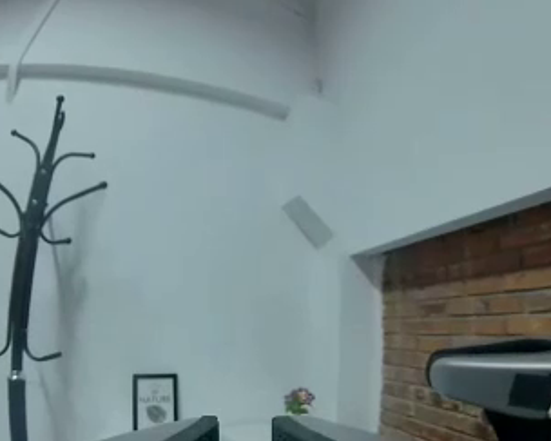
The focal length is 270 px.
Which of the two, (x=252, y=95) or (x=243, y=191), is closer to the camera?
(x=243, y=191)

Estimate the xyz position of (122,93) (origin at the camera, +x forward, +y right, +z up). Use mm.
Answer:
(1079, -640, 580)

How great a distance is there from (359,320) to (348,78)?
1057 mm

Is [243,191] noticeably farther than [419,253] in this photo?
Yes

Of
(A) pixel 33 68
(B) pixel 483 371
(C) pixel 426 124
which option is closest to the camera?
(B) pixel 483 371

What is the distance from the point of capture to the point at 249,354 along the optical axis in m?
0.92

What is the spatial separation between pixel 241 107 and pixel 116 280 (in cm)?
95.1

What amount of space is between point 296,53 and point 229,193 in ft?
3.22

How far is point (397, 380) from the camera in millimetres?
859

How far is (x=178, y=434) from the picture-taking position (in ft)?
0.25

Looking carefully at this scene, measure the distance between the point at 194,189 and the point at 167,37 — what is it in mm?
816

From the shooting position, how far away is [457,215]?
0.69 metres

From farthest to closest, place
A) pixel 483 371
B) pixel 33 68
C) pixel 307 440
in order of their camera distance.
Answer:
pixel 33 68
pixel 483 371
pixel 307 440

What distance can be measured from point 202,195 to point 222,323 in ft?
1.65

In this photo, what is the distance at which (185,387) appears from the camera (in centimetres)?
78.8

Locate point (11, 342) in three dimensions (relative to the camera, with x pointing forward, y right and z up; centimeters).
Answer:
(46.3, -66.6, -27.4)

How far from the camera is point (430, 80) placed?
834 mm

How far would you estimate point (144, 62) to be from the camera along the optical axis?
43.34 inches

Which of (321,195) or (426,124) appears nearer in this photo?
(426,124)

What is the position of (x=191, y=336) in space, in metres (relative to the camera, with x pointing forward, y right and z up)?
(0.861, -0.291, -0.397)

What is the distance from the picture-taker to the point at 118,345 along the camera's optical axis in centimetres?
75.1

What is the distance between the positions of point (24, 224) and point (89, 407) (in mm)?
617

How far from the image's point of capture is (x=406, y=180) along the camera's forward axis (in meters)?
0.87
